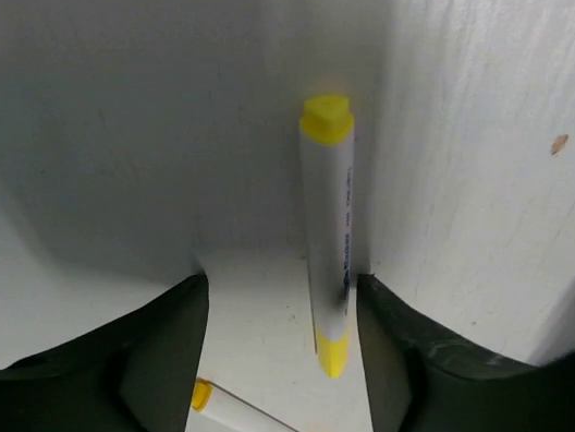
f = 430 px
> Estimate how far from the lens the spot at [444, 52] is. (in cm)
About 9.5 centimeters.
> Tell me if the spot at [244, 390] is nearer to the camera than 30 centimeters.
Yes.
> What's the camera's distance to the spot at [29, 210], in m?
About 0.125 meters.
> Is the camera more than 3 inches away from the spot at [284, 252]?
Yes.
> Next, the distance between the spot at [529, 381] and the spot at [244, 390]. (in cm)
About 18.3 centimeters.
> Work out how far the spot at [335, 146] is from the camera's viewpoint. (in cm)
About 10.5 centimeters.
